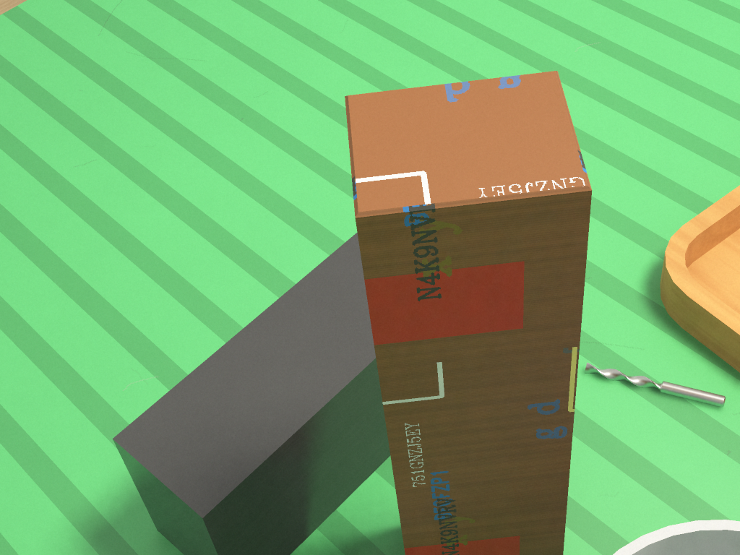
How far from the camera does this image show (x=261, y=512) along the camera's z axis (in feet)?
1.220

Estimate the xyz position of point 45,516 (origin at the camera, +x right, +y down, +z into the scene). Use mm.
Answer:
(-123, 91, 424)

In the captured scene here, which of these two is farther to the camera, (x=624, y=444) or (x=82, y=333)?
(x=82, y=333)

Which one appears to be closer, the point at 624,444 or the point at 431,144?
the point at 431,144

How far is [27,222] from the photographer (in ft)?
1.738

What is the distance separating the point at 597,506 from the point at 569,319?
16.6 cm

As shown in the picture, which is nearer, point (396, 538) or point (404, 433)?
point (404, 433)

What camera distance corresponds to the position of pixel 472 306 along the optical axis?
0.254 meters

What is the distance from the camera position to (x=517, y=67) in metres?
0.571

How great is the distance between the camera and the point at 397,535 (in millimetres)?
405

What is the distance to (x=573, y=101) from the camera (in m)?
0.550

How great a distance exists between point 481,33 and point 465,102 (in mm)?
356

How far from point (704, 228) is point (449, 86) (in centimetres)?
24.0

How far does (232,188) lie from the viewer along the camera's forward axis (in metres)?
0.532

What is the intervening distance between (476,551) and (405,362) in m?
0.102

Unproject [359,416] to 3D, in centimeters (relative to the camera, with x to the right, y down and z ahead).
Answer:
(-0.4, 4.9, 39.2)

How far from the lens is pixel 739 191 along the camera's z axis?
47.3 centimetres
